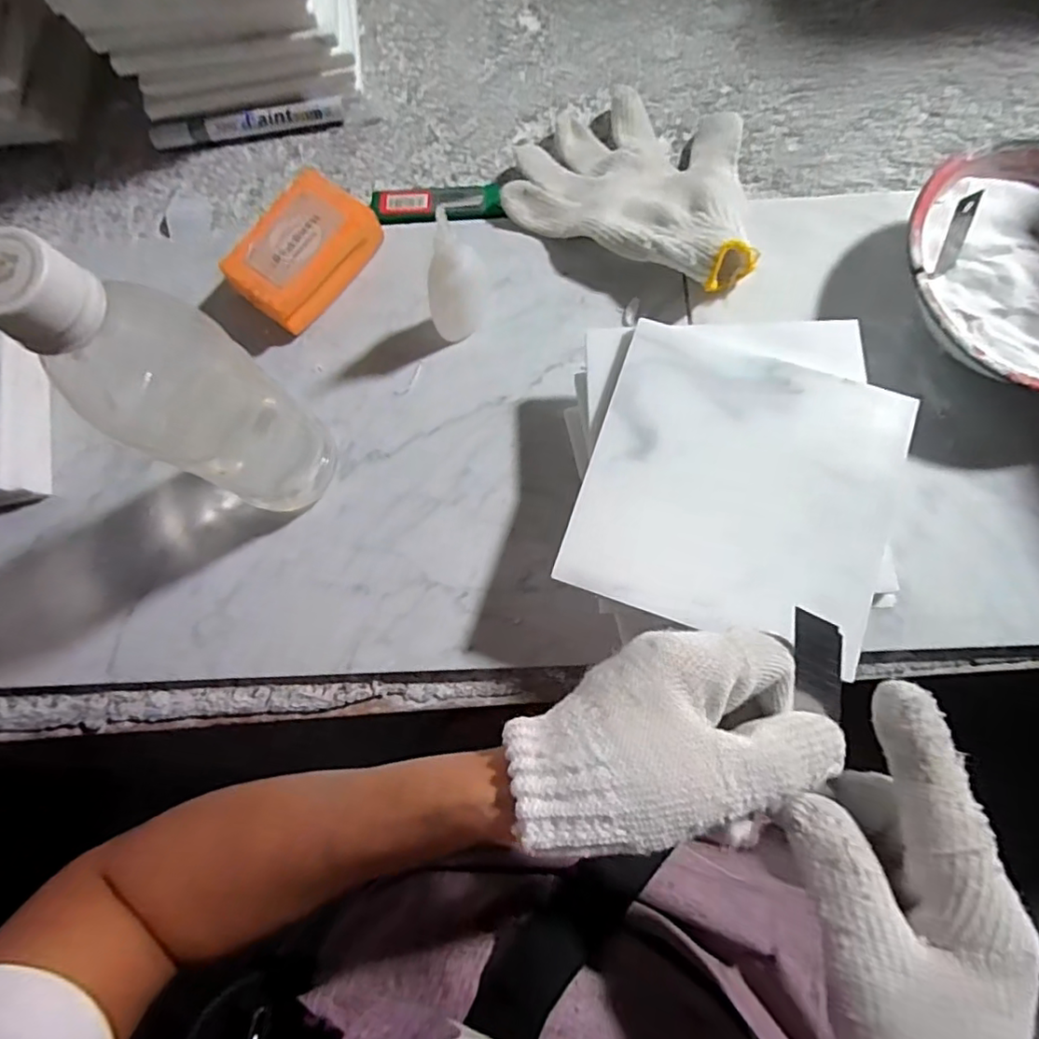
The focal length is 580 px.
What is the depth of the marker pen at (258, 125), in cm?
43.5
